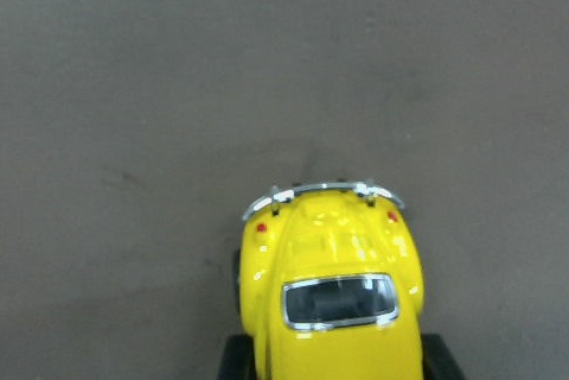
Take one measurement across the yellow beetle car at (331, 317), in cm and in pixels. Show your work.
True size ≈ 4.1 cm
Edge pixels: (240, 319), (417, 316)
Size in pixels = sqrt((417 - 240)^2 + (319 - 316)^2) = 177 px
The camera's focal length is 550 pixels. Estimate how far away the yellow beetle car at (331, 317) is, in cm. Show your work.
Depth = focal length * true size / size in pixels = 550 * 4.1 / 177 = 12.7 cm
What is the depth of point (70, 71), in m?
0.142
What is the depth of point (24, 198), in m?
0.146
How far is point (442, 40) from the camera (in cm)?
15.0
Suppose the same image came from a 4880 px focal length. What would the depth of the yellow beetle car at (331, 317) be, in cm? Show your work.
Depth = focal length * true size / size in pixels = 4880 * 4.1 / 177 = 113.0 cm
